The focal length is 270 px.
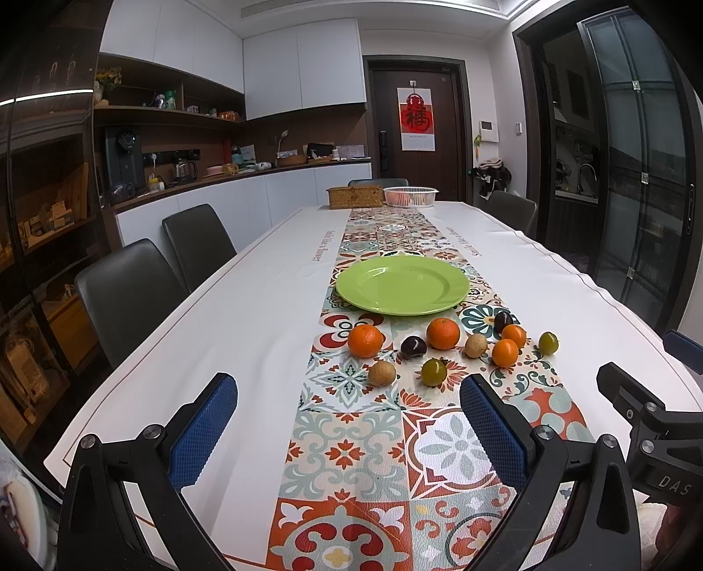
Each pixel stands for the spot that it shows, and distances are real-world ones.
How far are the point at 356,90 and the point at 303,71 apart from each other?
47.6 centimetres

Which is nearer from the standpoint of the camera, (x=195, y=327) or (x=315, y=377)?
(x=315, y=377)

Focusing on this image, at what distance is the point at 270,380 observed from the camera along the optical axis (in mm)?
283

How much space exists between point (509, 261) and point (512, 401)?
16.61 inches

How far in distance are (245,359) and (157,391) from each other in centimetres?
12.9

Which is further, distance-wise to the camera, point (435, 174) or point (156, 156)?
point (435, 174)

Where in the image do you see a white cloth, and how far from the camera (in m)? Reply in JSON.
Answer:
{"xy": [246, 308], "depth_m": 0.437}

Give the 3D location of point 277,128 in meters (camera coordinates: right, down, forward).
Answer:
(-0.647, -1.559, 2.061)

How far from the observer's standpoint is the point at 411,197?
3.817 feet

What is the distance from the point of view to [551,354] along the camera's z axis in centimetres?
26.5

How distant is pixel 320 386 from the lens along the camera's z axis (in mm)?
271

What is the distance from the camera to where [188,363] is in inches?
12.27

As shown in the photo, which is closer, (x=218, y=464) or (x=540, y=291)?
(x=218, y=464)

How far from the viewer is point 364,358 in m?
0.31

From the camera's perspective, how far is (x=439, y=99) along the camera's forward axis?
2001mm

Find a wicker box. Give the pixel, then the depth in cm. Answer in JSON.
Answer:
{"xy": [355, 196], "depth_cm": 119.5}

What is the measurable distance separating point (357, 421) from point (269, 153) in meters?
2.55

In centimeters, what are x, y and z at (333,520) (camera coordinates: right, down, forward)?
(-1.1, 15.8, 14.5)

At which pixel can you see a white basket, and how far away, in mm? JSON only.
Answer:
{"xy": [411, 196], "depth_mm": 1160}

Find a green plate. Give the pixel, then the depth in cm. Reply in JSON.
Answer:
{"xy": [402, 284], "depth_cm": 45.4}

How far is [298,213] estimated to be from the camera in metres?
1.23
